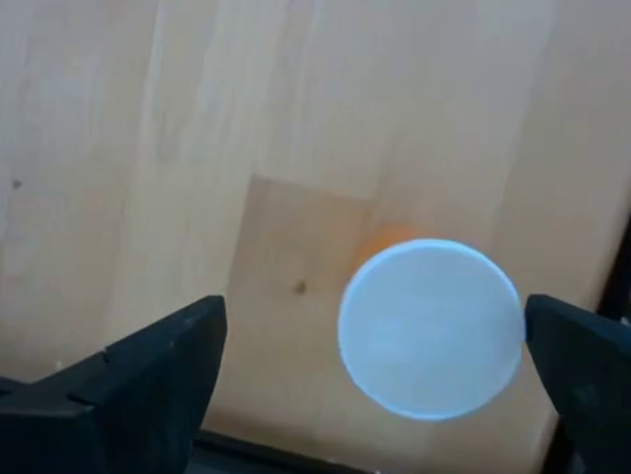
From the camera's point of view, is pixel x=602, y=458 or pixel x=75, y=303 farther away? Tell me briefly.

Farther: pixel x=75, y=303

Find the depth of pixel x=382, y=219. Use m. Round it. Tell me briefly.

0.17 meters.

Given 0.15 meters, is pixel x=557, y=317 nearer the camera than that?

Yes.

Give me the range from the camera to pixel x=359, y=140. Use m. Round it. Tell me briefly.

Roughly 0.17 meters from the viewpoint.

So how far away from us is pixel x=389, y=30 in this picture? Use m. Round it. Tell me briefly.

I'd say 0.16 meters.

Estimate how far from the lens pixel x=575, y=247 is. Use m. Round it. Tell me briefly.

Roughly 0.17 meters.

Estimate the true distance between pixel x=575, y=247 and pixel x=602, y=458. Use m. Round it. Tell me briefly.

Roughly 0.12 meters.

